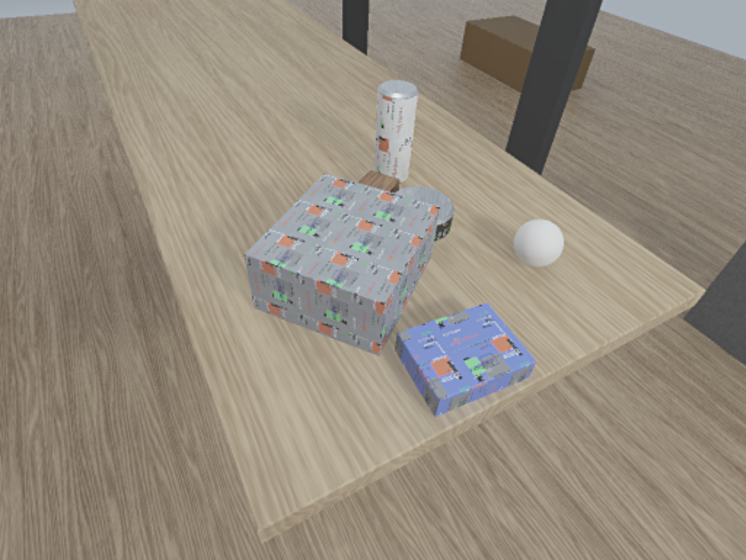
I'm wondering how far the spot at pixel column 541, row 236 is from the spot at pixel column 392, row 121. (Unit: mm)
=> 244
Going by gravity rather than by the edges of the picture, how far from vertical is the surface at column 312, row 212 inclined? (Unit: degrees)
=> 90
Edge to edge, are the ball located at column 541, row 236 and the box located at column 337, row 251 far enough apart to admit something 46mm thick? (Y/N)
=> Y
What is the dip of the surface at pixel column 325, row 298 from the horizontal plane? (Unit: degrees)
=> 90
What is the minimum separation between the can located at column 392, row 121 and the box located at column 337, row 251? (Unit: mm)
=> 123
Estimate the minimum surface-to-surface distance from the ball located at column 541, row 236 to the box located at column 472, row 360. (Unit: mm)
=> 100
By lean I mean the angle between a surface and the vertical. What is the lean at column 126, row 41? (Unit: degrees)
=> 90
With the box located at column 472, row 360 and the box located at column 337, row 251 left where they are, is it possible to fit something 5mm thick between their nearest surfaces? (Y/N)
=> Y
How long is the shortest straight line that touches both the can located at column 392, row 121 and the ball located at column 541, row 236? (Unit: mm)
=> 193
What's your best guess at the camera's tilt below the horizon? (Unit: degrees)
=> 44
